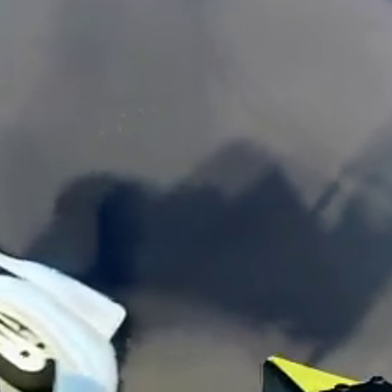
Could you tell me how far apart pixel <157, 201> and pixel <9, 141> really are?
119 mm
Is pixel <103, 180> more than 100 mm from where the picture was taken? (Y/N)
Y
Say the depth of pixel <241, 51>.
279 mm
From this vantage point, how far off is pixel <126, 279>?
250 mm
Pixel <277, 157> closer than 200 mm to the lens? (Y/N)
N
What's the camera depth reading for pixel <9, 141>?
245 mm
I want to know how far pixel <169, 159> is from the camera.
263 mm
What's the z-distance of pixel <157, 201> from the camera?
259 mm
